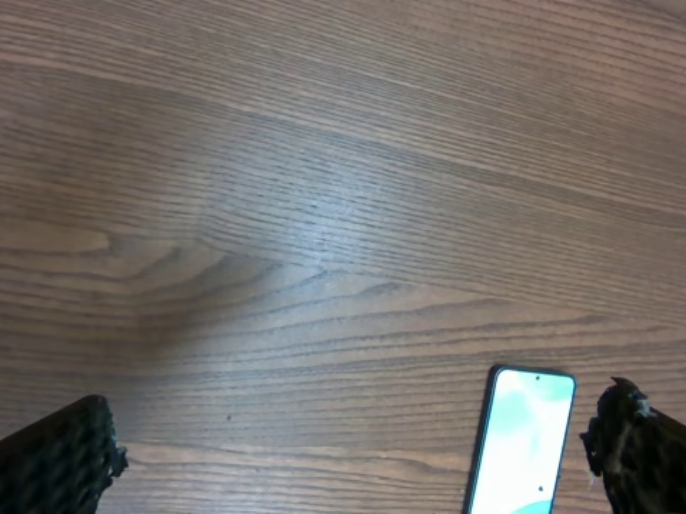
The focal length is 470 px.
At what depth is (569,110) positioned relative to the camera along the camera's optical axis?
1.181 feet

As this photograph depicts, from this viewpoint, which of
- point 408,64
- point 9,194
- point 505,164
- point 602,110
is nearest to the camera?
point 9,194

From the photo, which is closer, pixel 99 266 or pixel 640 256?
pixel 99 266

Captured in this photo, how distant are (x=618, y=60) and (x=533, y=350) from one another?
0.796 feet

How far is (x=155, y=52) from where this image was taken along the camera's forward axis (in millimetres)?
271

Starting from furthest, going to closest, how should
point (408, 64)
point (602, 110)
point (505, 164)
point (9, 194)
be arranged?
point (602, 110), point (505, 164), point (408, 64), point (9, 194)

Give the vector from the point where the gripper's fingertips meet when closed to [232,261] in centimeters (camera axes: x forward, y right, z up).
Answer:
(19.6, -6.8, 3.1)

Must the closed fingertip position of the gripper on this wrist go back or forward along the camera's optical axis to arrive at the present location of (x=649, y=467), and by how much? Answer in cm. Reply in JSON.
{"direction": "back", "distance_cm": 1.9}

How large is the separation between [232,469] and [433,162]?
24.7 cm

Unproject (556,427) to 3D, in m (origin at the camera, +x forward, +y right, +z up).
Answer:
(0.362, 0.168, -0.134)

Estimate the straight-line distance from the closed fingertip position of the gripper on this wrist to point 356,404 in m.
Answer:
0.24

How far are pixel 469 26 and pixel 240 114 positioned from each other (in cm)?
17.7

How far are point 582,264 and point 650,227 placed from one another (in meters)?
0.08

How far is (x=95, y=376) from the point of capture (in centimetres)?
27.1

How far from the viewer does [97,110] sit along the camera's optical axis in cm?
26.4

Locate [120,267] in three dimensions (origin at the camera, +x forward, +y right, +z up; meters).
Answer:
(0.272, -0.131, -0.006)

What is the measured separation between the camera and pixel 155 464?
0.933ft

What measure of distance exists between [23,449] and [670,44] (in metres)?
0.50

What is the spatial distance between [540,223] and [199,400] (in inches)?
10.93

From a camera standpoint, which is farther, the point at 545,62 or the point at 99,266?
the point at 545,62

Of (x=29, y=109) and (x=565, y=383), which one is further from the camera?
(x=565, y=383)

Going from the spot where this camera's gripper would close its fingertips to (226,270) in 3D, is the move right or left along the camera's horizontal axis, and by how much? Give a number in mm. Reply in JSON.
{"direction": "left", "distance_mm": 72}

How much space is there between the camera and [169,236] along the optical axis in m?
0.28

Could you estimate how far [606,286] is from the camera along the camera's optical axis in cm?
38.1

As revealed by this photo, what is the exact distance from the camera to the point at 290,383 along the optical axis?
1.006 ft

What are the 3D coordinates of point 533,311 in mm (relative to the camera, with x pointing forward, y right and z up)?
(361, 148, -43)

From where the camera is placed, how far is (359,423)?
32.3cm
